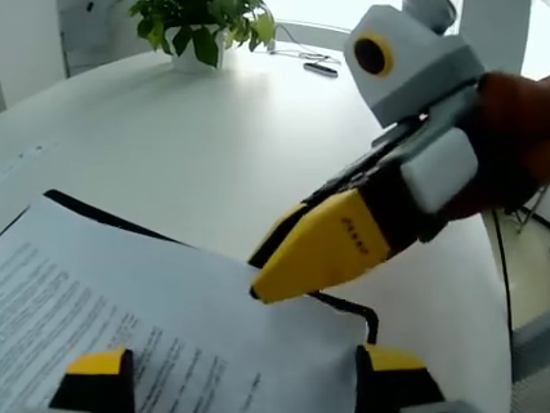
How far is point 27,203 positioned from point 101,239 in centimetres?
13.5

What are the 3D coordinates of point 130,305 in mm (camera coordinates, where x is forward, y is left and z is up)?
(131, 81, -55)

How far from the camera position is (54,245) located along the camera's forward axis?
6.09 inches

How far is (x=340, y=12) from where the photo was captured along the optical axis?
67.06 inches

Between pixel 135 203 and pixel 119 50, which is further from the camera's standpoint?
pixel 119 50

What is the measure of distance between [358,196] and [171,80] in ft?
1.959

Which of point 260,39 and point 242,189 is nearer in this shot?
point 242,189

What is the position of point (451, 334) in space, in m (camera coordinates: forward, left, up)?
(0.145, -0.126, -0.085)

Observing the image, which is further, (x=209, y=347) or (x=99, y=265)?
(x=99, y=265)

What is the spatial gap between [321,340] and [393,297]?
0.071 m

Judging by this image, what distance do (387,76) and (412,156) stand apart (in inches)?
2.92

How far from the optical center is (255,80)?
56.1 cm

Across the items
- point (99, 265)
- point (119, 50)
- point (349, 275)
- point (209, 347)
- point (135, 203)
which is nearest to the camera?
point (349, 275)

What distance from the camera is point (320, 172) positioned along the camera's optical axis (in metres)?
0.275

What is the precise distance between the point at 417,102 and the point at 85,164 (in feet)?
1.049

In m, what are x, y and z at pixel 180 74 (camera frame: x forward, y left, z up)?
(0.600, 0.227, 0.339)

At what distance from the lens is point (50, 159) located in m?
0.261

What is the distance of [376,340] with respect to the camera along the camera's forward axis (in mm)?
141

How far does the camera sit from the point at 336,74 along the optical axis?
0.695 m

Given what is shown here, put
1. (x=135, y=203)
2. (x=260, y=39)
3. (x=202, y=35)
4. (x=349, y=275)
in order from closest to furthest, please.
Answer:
(x=349, y=275) → (x=135, y=203) → (x=202, y=35) → (x=260, y=39)

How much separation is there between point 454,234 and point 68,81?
108.0cm

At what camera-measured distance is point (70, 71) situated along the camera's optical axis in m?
2.304

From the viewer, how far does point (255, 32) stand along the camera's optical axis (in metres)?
0.626
